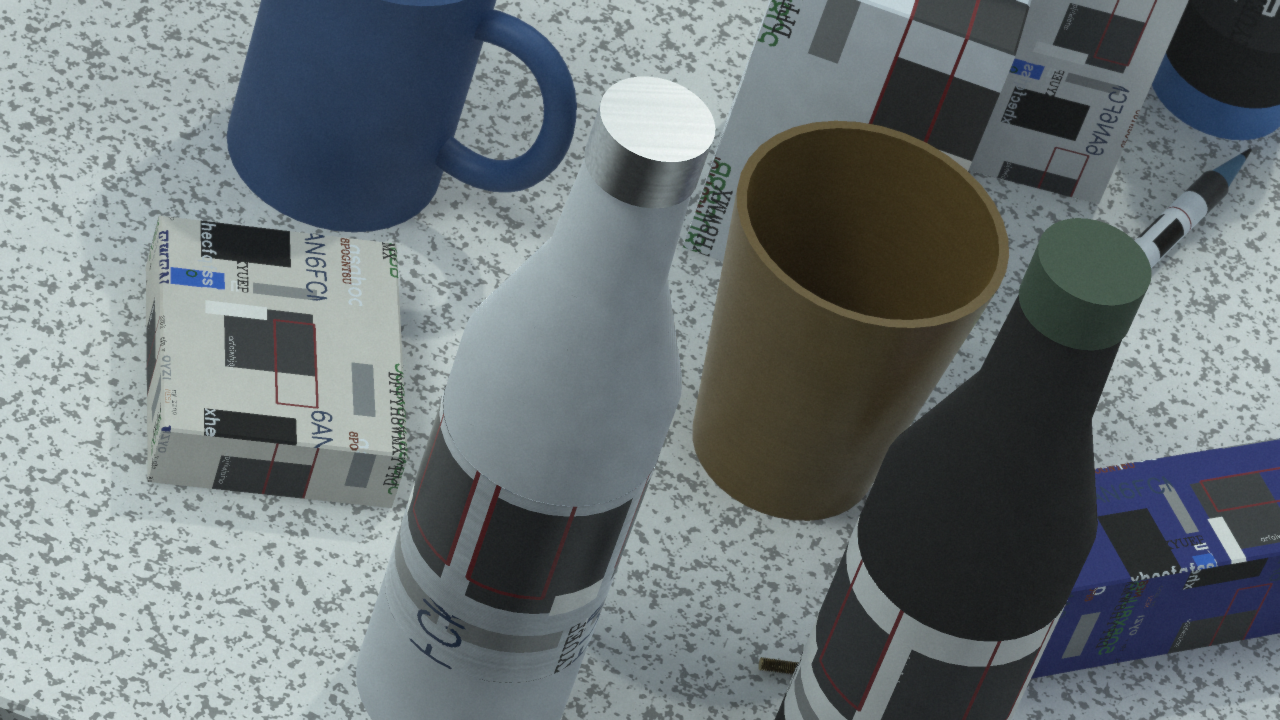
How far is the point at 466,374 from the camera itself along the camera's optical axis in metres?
1.400

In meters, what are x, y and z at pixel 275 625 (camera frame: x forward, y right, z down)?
(1.507, -0.103, 0.075)

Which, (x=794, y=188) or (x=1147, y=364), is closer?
(x=794, y=188)

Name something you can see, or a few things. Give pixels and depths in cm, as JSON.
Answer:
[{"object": "cup", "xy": [814, 360], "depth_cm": 152.2}, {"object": "box", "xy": [274, 363], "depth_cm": 154.2}]

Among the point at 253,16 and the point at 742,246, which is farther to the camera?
the point at 253,16

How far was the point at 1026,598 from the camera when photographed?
4.597 feet

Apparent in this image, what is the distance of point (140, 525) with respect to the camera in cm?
152.0

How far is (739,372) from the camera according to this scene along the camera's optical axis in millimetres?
1547

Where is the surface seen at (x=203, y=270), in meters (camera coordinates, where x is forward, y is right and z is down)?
(1.560, -0.128, -0.026)

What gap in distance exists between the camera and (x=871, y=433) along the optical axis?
1.551 m

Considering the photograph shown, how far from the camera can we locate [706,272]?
164.5 centimetres

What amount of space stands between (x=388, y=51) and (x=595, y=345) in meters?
0.214

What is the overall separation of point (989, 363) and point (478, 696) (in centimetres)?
18.6

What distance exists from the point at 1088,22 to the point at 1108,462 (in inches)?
5.42

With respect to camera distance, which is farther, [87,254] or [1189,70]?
[1189,70]

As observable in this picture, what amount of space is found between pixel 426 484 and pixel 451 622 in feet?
0.133

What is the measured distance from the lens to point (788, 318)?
4.968ft

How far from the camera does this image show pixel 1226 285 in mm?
1698
